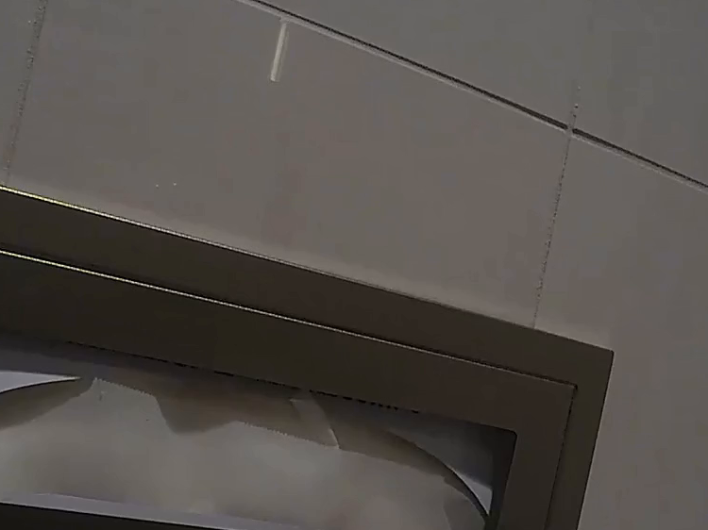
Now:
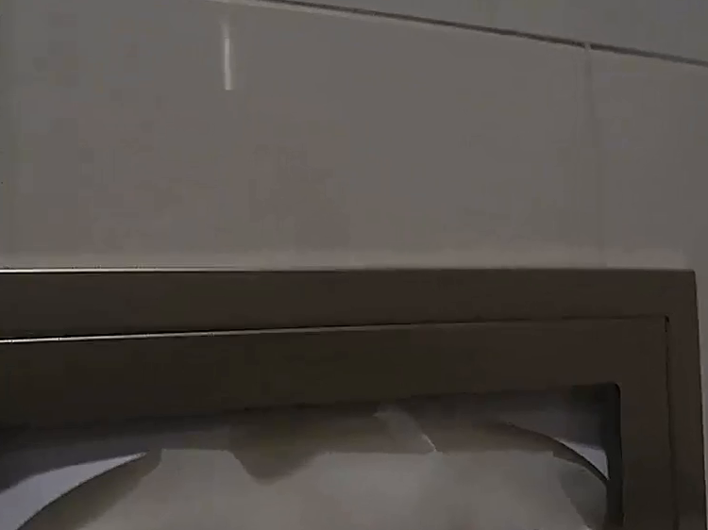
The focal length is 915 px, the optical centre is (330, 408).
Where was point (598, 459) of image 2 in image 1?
[483, 495]
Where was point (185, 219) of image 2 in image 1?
[170, 185]
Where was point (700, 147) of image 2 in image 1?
[651, 245]
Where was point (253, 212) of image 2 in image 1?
[231, 195]
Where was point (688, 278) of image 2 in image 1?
[607, 359]
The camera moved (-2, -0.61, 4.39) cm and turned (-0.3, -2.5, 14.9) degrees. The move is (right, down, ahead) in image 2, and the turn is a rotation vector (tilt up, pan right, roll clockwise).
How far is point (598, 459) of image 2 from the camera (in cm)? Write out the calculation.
Match in image 1: (483, 495)
Lens distortion: small
With the camera's turn undone = (483, 495) rotated by (0.3, 2.5, -14.9) degrees = (541, 443)
Parallax in x = 541 − 598 = -57 px
Pixels from centre = 541 − 330 = 211 px
Depth = (focal length × move right − pixels from centre × move ahead) ÷ parallax = (915 × (-2) − 211 × 4.39) ÷ (-57) = (-1830 − 926.29) ÷ (-57) = -2756.29 ÷ (-57) = 48.4 cm
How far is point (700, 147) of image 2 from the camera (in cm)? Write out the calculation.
Match in image 1: (651, 245)
Lens distortion: too large to triangulate
Depth by eye ≈ 51.0 cm
